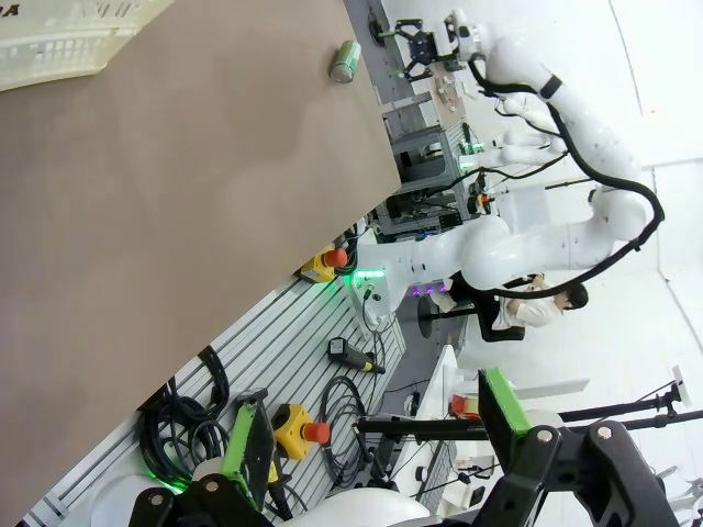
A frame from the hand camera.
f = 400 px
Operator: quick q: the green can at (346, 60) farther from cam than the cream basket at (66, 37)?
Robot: yes
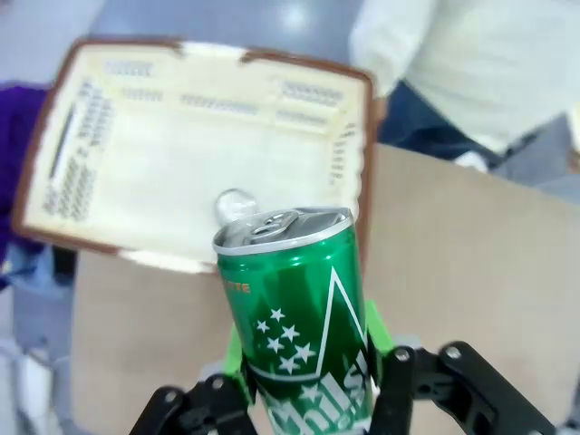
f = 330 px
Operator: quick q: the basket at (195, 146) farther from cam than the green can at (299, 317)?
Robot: yes
